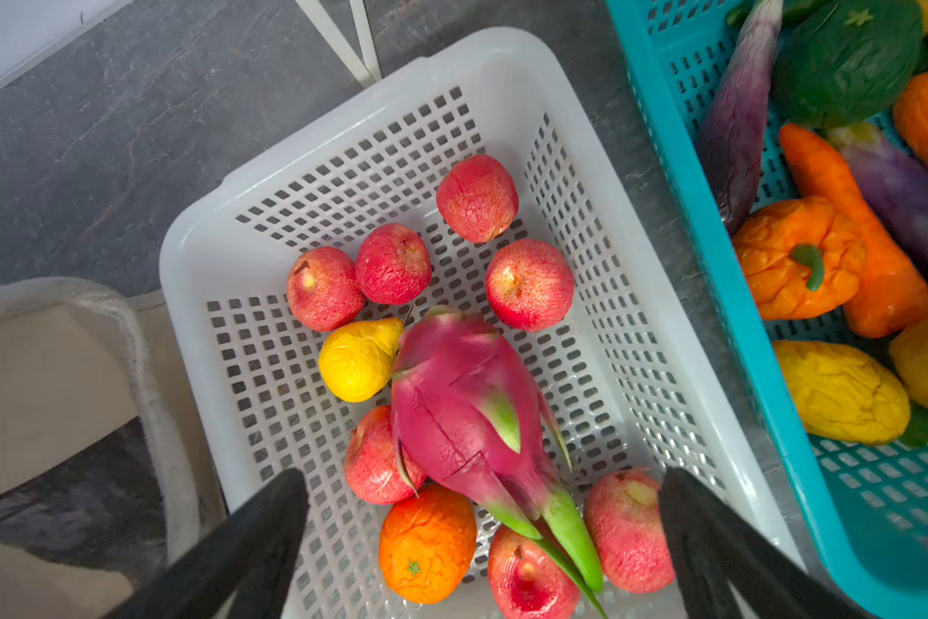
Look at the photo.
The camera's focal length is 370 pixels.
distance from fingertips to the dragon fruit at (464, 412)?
103 millimeters
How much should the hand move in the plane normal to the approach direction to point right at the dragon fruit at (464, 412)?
left: 8 millimeters, then down: 60 millimeters
